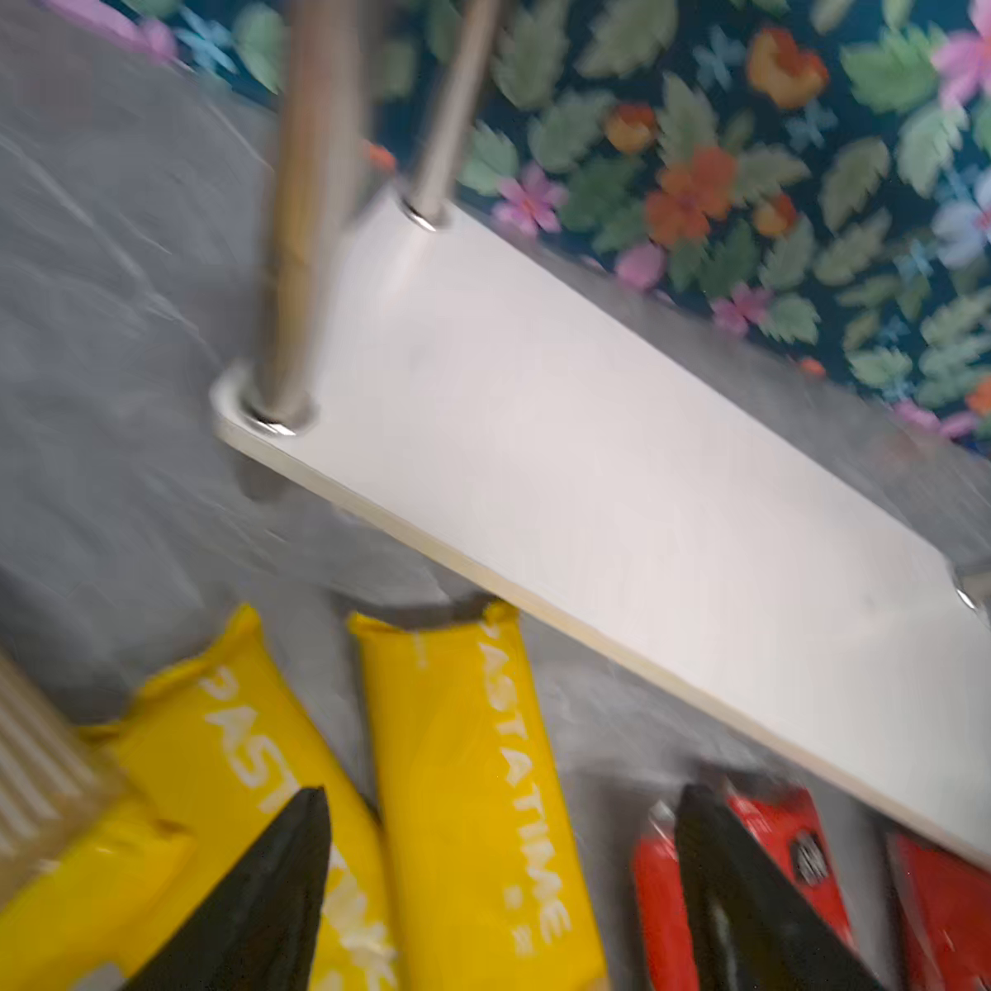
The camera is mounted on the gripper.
Prompt: Starting at the red spaghetti pack located at (979, 926) in the picture, which direction, left or right, leads horizontally to the yellow pasta pack located at (489, 885)?
A: right
B: left
Response: B

Prompt: From the camera's view, which side of the yellow pasta pack located at (489, 885) faces away from the red spaghetti pack located at (979, 926), left or right, so a sideways reach there won't hit the red spaghetti pack located at (979, 926)?
A: right
B: left
Response: B

